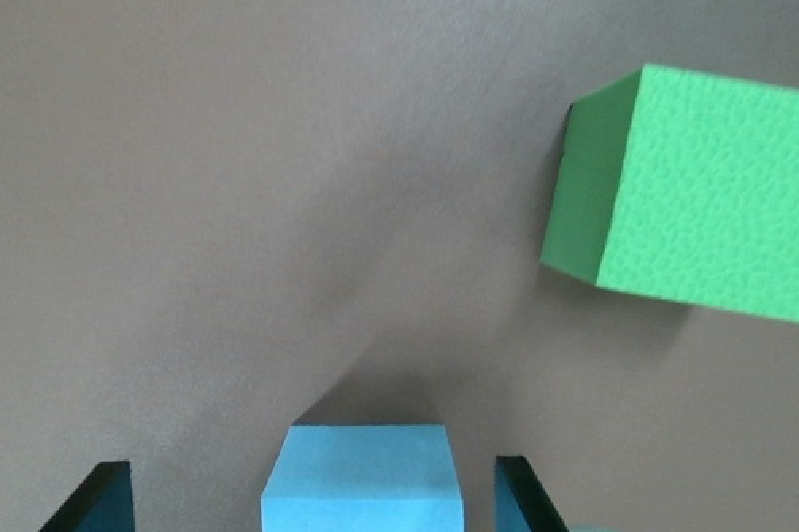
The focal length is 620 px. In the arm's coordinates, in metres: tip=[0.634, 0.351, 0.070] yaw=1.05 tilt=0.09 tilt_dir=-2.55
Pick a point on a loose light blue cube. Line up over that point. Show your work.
Loose light blue cube: pixel (358, 523)
Where the gripper would land: (339, 388)
Gap right in the image ≈ 0.011 m
Gap up in the image ≈ -0.020 m
Image right, in the arm's axes = (cos(yaw), sin(yaw)) = (cos(1.05), sin(1.05)) = (0.498, 0.867)
Image up, in the arm's axes = (-sin(yaw), cos(yaw)) = (-0.867, 0.498)
Move = gap right * image right + gap up * image up = 0.011 * (0.498, 0.867) + (-0.020) * (-0.867, 0.498) = (0.023, 0.000) m
Goal = tip + move = (0.634, 0.351) + (0.023, 0.000) = (0.657, 0.351) m
Distance to move = sqrt(0.023^2 + 0.000^2) = 0.023 m
Lined up to begin with (within 0.02 m)? 0.023 >= 0.02, so no
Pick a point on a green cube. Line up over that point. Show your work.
Green cube: pixel (701, 189)
Where the gripper would land: (339, 388)
Gap right in the image ≈ 0.104 m
Gap up in the image ≈ 0.074 m
Image right, in the arm's axes = (cos(yaw), sin(yaw)) = (cos(1.05), sin(1.05)) = (0.498, 0.867)
Image up, in the arm's axes = (-sin(yaw), cos(yaw)) = (-0.867, 0.498)
Move = gap right * image right + gap up * image up = 0.104 * (0.498, 0.867) + 0.074 * (-0.867, 0.498) = (-0.012, 0.127) m
Goal = tip + move = (0.634, 0.351) + (-0.012, 0.127) = (0.622, 0.478) m
Distance to move = sqrt((-0.012)^2 + 0.127^2) = 0.128 m
Lined up to begin with (within 0.02 m)? 0.128 >= 0.02, so no
